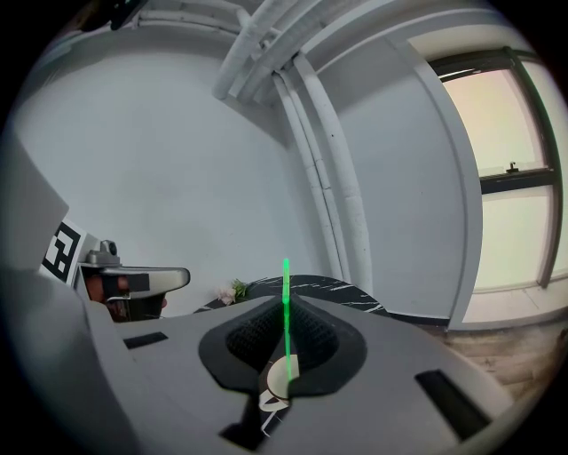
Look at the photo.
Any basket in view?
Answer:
nope
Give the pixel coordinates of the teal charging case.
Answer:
This image doesn't seem to have a teal charging case in it.
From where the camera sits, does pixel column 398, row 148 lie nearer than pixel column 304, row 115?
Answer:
yep
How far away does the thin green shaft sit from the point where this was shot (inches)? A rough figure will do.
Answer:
~4 inches
